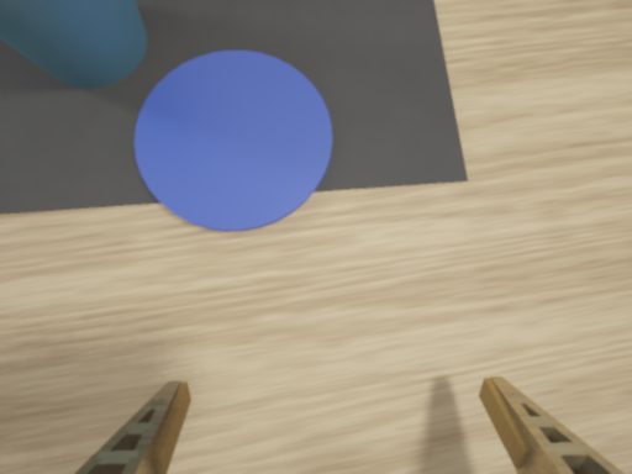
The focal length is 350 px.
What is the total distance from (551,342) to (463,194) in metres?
0.076

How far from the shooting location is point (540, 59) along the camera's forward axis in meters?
0.185

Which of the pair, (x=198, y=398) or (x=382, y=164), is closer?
(x=198, y=398)

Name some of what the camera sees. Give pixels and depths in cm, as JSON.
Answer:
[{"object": "coaster", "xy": [233, 141], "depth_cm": 16.2}]

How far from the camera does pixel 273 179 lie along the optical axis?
0.159m

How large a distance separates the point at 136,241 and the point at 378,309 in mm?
112

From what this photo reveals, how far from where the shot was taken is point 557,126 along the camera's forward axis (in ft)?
0.580

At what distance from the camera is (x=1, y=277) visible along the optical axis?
0.491 ft

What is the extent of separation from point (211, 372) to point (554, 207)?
174 millimetres

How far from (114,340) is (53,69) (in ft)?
0.397

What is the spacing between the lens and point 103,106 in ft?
0.548

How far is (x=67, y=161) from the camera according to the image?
0.527 feet

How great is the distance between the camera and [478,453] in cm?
14.3

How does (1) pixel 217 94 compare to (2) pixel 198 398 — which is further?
(1) pixel 217 94

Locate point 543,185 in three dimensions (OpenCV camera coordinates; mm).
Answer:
(111, -25, 170)

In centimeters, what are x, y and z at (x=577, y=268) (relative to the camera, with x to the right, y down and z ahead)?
(12.1, 1.5, 16.2)

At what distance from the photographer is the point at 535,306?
0.157 m
